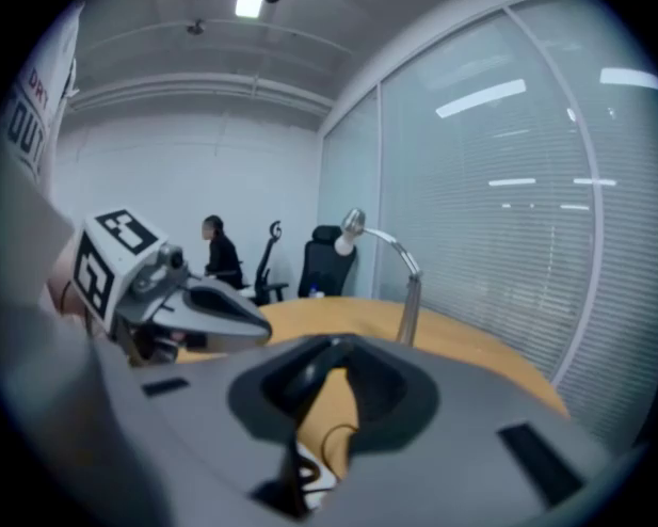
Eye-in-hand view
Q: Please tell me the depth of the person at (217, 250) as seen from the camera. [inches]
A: 50.2 in.
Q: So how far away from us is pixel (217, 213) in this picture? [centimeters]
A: 170.7 cm.
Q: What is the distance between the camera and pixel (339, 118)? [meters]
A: 1.391 m.
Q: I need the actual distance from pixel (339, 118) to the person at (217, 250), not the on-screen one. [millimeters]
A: 1842 mm.
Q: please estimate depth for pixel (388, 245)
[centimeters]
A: 95.9 cm.
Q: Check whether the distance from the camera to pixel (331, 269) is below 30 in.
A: No.
